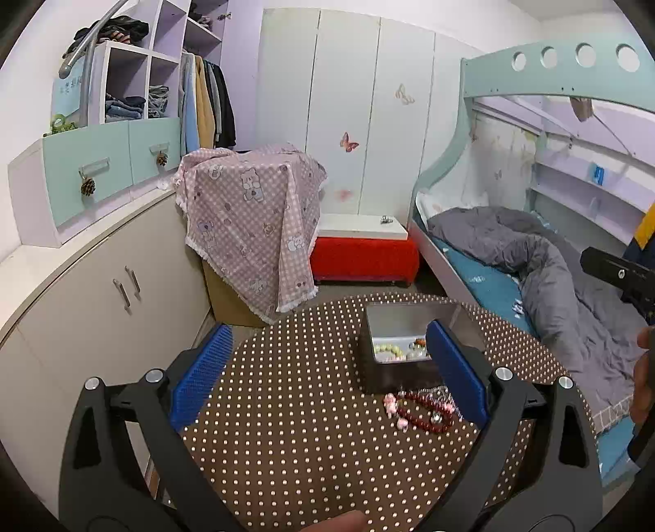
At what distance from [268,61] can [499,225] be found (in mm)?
1754

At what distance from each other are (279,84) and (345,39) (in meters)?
0.526

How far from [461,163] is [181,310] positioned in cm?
192.9

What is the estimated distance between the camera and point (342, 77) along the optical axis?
1.304 meters

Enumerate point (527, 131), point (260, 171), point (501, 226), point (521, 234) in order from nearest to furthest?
point (260, 171), point (521, 234), point (501, 226), point (527, 131)

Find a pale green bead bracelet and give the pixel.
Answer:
(386, 348)

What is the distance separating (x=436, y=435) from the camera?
20.5 centimetres

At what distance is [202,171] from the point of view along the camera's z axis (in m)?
0.870

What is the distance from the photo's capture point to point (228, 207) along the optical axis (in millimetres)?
940

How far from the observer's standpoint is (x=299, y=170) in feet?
3.537

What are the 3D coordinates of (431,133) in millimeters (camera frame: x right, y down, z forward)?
(698, -813, 1484)

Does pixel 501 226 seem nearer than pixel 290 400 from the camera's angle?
No

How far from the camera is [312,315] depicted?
0.377m

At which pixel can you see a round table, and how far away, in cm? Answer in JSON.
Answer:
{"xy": [287, 450], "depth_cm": 19.1}

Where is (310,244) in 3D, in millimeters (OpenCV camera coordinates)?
(-104, -50, 1392)

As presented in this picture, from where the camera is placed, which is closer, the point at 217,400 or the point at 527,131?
the point at 217,400

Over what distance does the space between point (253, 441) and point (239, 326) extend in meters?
1.121

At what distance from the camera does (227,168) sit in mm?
876

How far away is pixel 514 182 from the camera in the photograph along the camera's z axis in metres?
1.619

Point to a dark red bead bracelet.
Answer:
[426,413]
